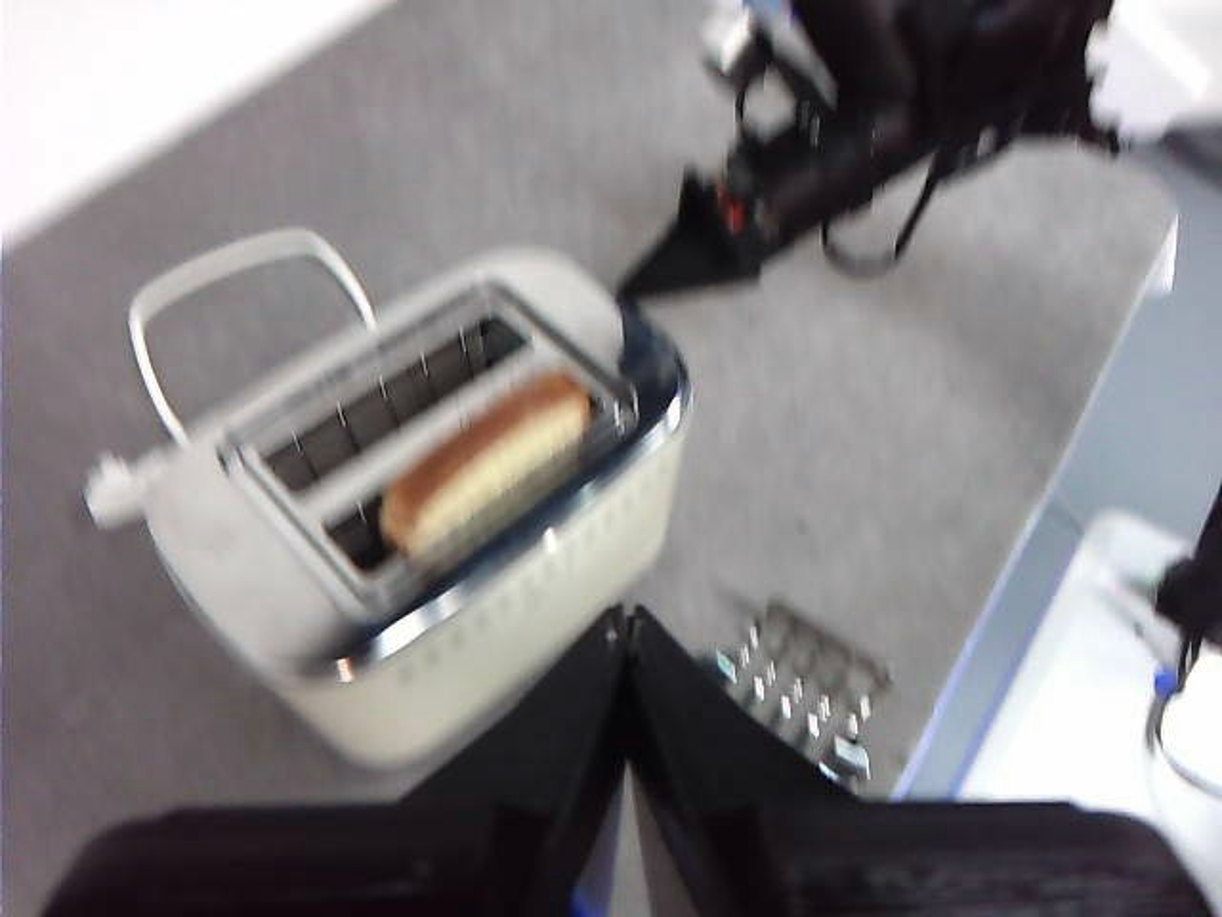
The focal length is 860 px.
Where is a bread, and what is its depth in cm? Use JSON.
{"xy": [541, 419], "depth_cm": 39.1}
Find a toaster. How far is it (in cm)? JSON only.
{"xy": [396, 650], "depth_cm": 35.5}
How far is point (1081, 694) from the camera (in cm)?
54.6
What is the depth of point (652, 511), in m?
0.485
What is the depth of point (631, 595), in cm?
56.4
